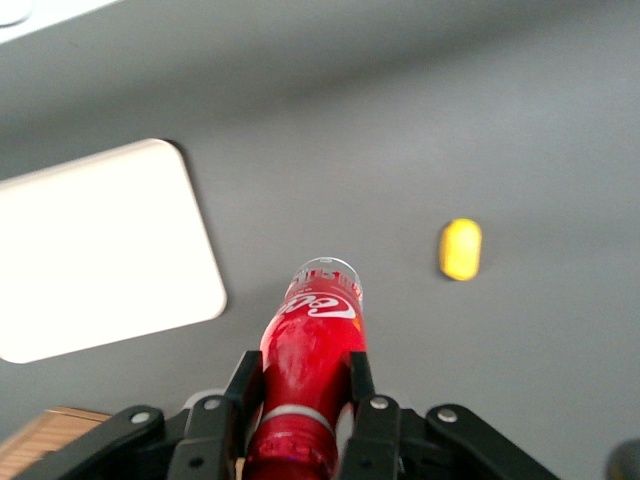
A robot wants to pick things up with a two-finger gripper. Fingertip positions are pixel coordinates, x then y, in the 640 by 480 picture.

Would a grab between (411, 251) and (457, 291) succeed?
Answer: No

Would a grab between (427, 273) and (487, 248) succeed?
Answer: Yes

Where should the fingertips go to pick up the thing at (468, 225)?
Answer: [[434, 230], [481, 265]]

